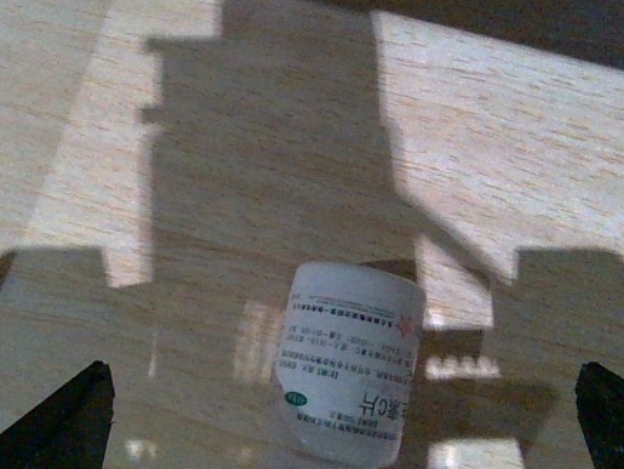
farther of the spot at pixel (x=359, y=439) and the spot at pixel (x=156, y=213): The spot at pixel (x=156, y=213)
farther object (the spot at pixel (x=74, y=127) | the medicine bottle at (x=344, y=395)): The spot at pixel (x=74, y=127)
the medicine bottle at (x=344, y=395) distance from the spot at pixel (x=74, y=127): 10.4 cm
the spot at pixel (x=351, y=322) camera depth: 11.4 cm
